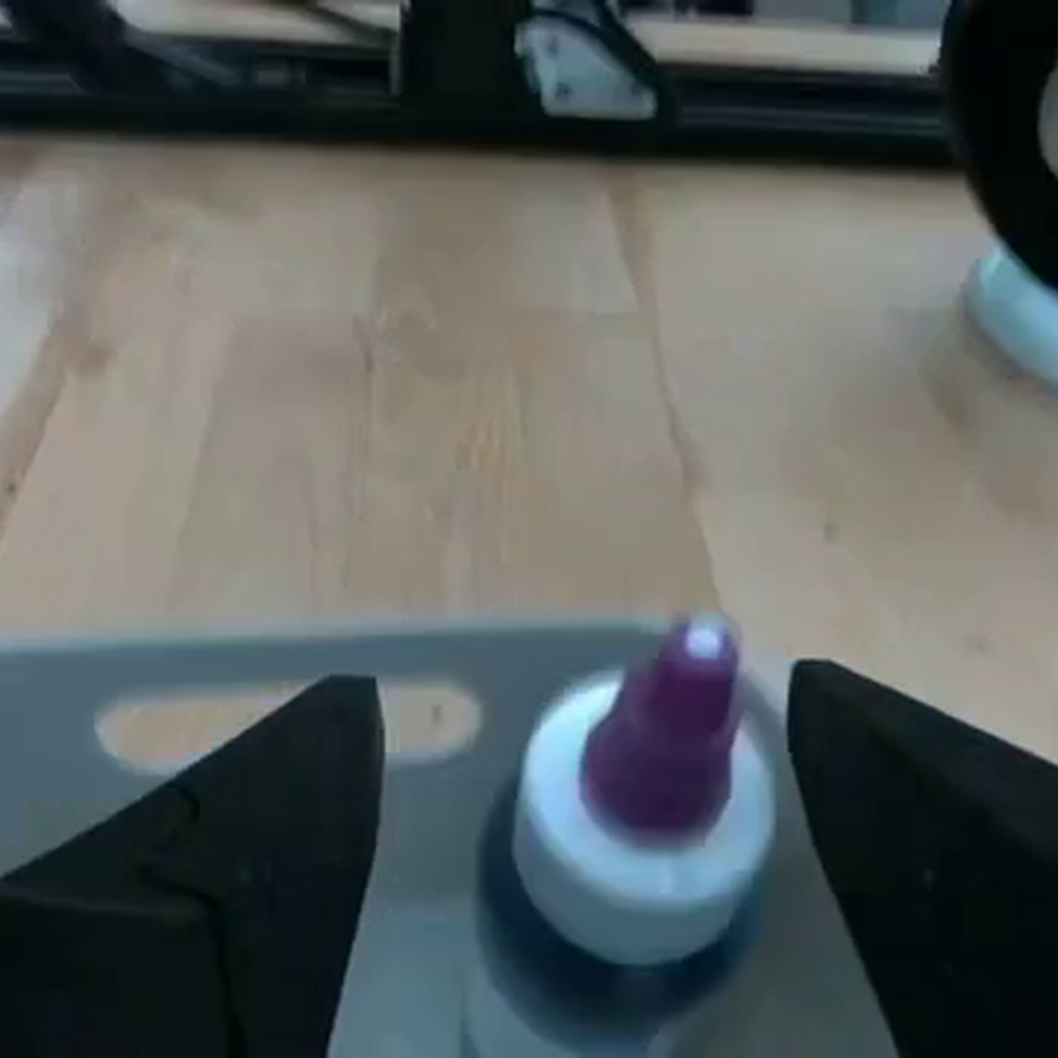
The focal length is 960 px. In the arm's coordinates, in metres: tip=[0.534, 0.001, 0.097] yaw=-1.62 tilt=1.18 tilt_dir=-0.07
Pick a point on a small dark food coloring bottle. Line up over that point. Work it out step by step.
Small dark food coloring bottle: at (648, 794)
Spot straight below the gripper: (581, 747)
Error right in the picture ≈ 0.006 m
Error up in the picture ≈ -0.009 m
Picture right, in the arm's axes = (cos(yaw), sin(yaw)) = (cos(-1.62), sin(-1.62)) = (-0.049, -0.999)
Picture up, in the arm's axes = (-sin(yaw), cos(yaw)) = (0.999, -0.049)
Move = error right · picture right + error up · picture up = 0.006 · (-0.049, -0.999) + (-0.009) · (0.999, -0.049) = (-0.009, -0.006) m
Target = tip + move = (0.534, 0.001) + (-0.009, -0.006) = (0.525, -0.005) m
Length of the move = √((-0.009)² + (-0.006)²) = 0.011 m
Lined up to begin with (within 0.02 m)? 0.011 < 0.02, so yes
